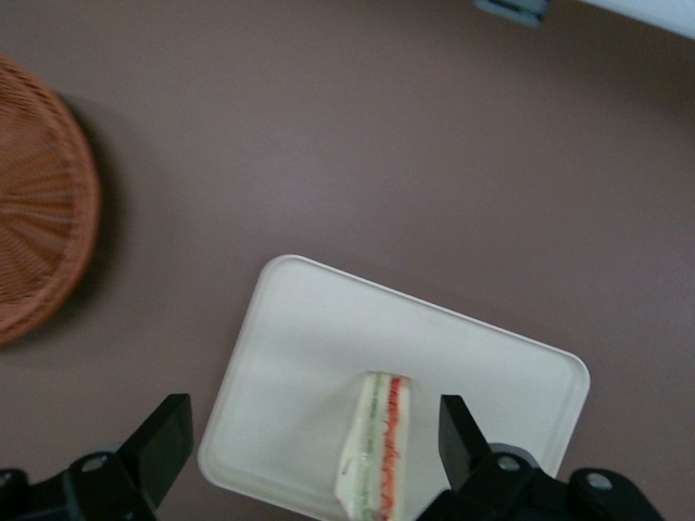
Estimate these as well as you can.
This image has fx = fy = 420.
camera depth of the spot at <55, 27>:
444 mm
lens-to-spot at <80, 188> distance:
394 mm
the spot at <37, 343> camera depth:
450 mm
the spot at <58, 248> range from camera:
437 mm
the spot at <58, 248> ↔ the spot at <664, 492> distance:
706 mm
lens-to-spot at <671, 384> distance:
463 mm
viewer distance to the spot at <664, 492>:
465 mm
